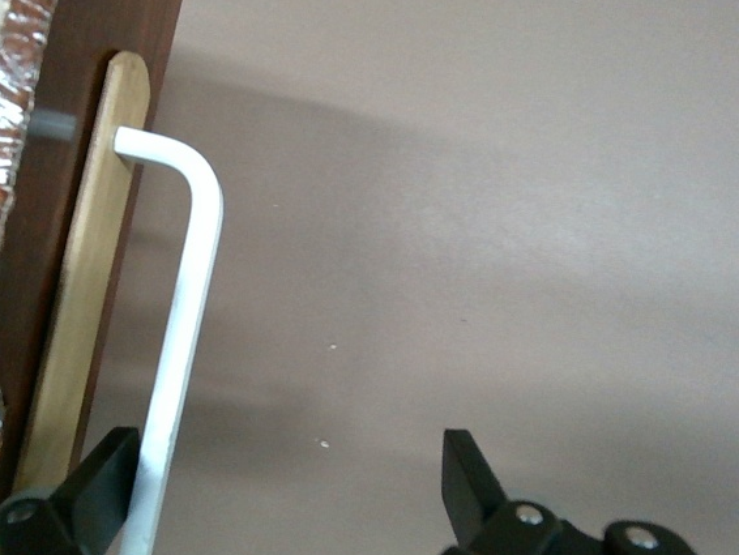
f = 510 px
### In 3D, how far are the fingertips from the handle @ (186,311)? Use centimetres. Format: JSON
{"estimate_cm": 7}

